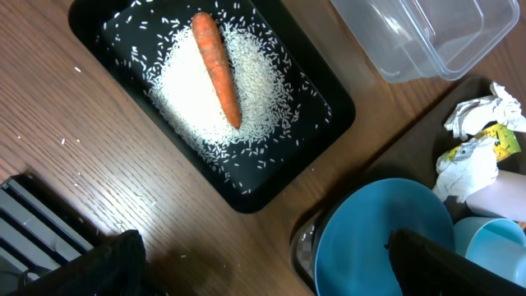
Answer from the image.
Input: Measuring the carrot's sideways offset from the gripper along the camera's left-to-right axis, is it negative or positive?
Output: Negative
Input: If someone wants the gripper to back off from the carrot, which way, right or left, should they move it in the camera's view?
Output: Right
